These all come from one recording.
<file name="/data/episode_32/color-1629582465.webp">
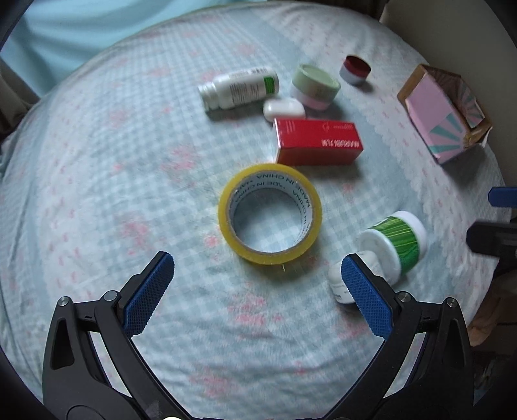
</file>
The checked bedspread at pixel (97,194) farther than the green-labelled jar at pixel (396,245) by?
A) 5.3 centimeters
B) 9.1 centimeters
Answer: A)
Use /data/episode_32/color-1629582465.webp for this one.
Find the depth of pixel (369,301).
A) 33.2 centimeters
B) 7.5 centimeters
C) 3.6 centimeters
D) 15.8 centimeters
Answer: B)
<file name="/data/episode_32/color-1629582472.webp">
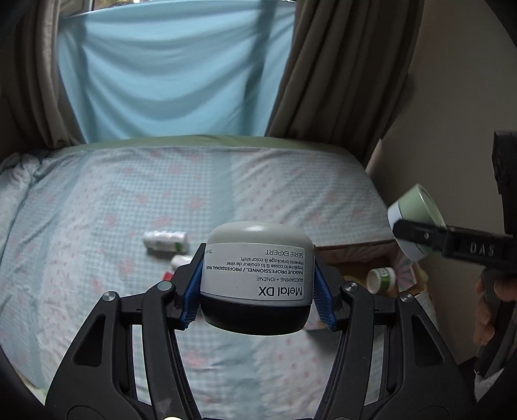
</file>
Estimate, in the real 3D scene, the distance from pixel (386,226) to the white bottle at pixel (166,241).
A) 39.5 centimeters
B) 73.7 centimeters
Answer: B)
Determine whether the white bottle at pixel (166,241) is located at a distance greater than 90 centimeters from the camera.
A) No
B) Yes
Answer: A)
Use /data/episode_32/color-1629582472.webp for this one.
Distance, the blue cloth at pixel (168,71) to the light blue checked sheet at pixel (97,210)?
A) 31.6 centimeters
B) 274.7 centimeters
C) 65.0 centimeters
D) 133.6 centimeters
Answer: C)
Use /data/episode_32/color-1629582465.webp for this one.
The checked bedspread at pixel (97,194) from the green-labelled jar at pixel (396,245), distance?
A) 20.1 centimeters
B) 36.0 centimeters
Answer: B)
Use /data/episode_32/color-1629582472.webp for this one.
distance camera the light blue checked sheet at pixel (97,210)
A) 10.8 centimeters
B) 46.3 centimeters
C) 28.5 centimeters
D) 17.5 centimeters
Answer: B)
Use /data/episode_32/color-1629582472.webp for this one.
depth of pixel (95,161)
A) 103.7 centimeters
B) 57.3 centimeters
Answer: B)
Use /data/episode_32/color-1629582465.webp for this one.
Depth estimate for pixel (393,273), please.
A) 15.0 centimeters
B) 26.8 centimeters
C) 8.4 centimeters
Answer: A)
